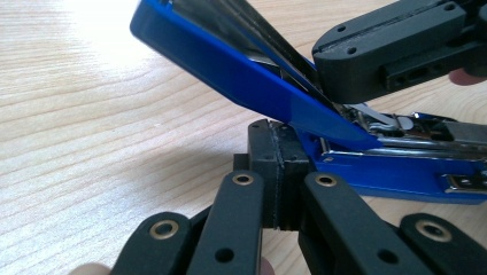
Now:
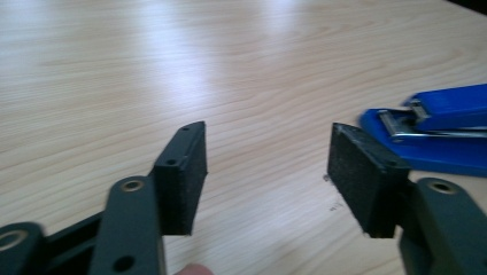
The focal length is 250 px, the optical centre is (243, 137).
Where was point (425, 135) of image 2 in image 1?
[358, 152]
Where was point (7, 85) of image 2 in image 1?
out of view
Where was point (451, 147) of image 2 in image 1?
[384, 164]
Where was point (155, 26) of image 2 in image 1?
out of view
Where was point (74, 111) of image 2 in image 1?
out of view
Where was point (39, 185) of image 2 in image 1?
out of view
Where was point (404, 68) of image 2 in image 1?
hidden
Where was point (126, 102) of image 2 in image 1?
out of view
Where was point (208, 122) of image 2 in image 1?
[58, 118]
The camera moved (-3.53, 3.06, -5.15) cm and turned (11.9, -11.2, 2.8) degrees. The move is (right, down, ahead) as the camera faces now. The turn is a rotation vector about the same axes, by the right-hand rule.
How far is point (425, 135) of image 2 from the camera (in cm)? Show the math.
Same point in image 1: (358, 152)
Lens distortion: small
Corrected for the turn = (358, 152) rotated by (-11.9, 11.2, -2.8) degrees = (432, 203)
Disparity in y = 203 - 135 = 68 px
Pixels from centre = 203 - 137 = 66 px
Depth = (focal length * move down - pixels from centre * move ahead) / disparity = (250 * 3.06 - 66 * (-5.15)) / 68 = (765 - (-339.9)) / 68 = 1104.9 / 68 = 16.2 cm
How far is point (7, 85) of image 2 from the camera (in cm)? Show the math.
Same point in image 1: out of view, so can't triangulate
Depth by eye: about 17.9 cm
